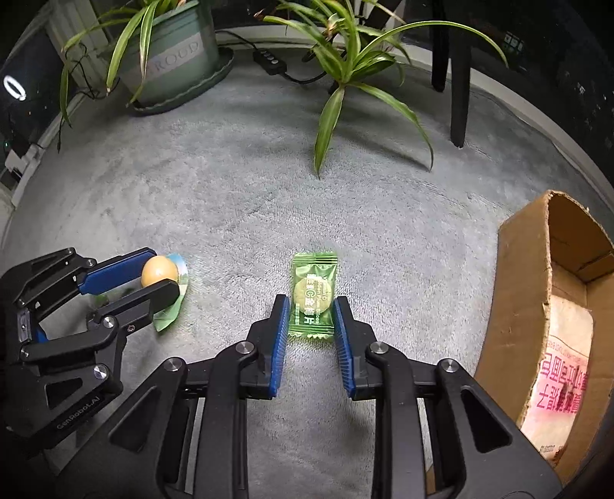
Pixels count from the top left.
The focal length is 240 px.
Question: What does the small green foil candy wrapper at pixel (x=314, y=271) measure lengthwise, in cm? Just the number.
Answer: 4.7

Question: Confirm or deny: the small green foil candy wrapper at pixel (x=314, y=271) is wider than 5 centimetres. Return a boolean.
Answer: False

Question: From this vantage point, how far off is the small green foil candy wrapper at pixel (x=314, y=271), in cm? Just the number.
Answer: 13.0

